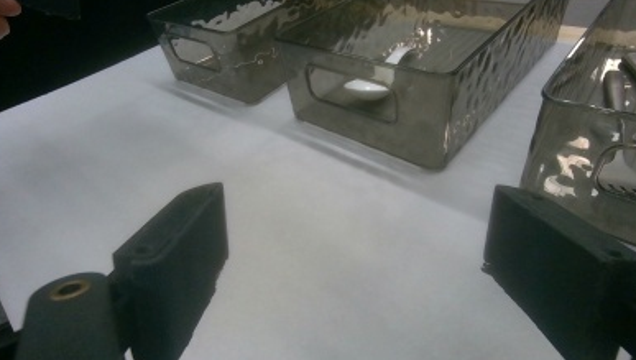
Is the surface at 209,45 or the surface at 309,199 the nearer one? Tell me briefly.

Going with the surface at 309,199.

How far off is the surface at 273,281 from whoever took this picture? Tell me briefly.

Close to 21.1 cm.

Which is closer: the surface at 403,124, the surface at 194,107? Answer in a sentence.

The surface at 403,124 is closest.

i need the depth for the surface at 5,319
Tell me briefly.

22.2 cm or so.

